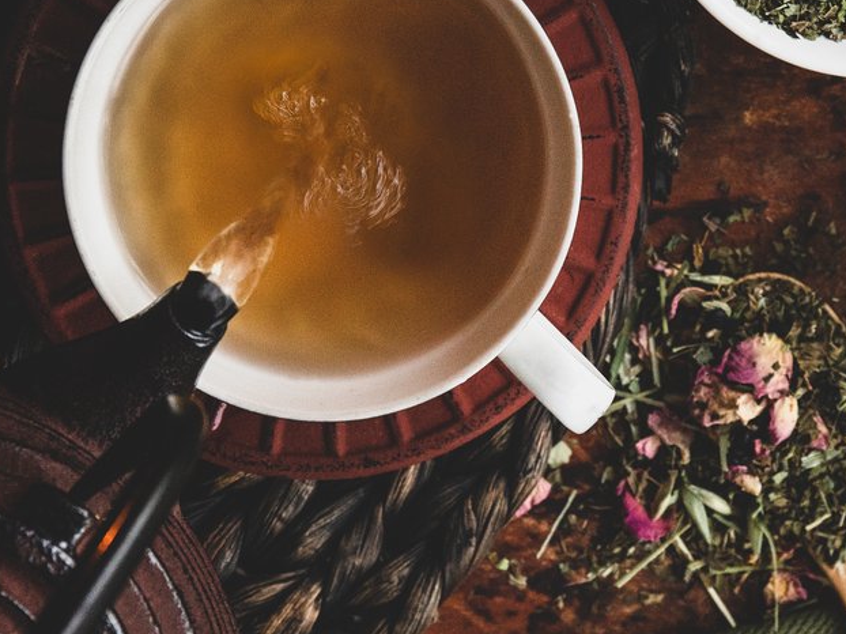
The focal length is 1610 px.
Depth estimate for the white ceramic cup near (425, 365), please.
It's roughly 31.7 centimeters from the lens.
